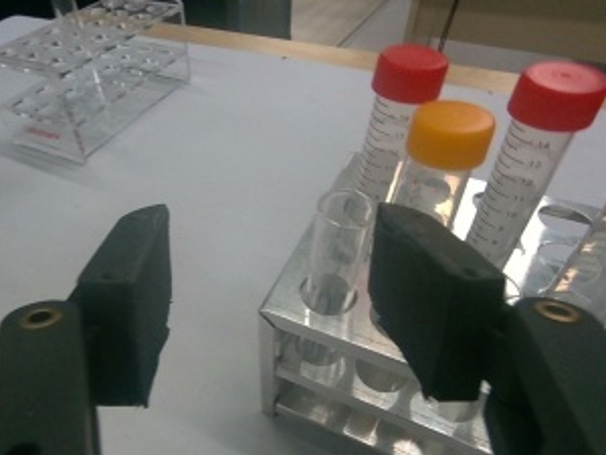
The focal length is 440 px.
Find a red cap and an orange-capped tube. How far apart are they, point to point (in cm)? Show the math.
Red cap: pixel (562, 87), depth ~ 11.2 cm
Orange-capped tube: pixel (449, 136), depth ~ 11.0 cm
Offset across the image ~ 3.3 cm
Depth offset = 11.2 - 11.0 = 0.2 cm
Total distance = sqrt(offset across the image**2 + depth offset**2) = sqrt(3.3**2 + 0.2**2) = 3.3 cm
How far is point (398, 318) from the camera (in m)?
0.090
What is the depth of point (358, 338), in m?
0.133
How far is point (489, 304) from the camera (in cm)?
7.2
